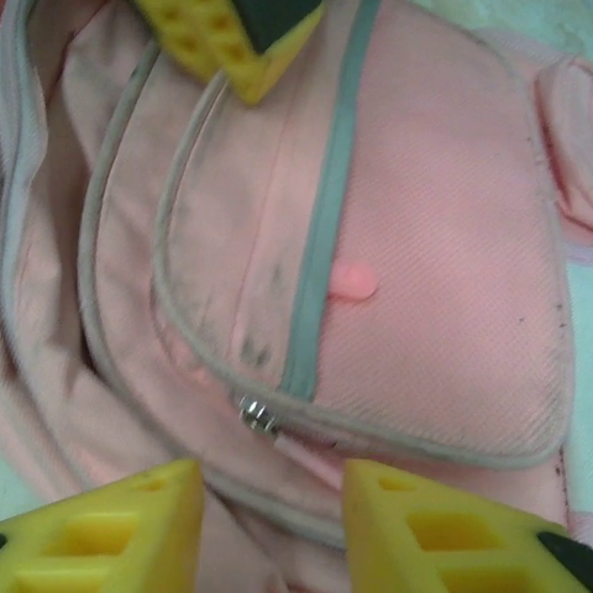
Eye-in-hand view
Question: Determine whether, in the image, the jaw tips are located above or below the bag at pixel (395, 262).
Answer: Below.

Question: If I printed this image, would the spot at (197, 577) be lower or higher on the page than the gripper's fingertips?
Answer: Lower.

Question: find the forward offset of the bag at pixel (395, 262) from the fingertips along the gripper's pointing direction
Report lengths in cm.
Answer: About 8.7 cm.

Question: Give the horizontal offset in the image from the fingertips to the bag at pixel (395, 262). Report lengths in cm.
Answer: 4.3 cm right.

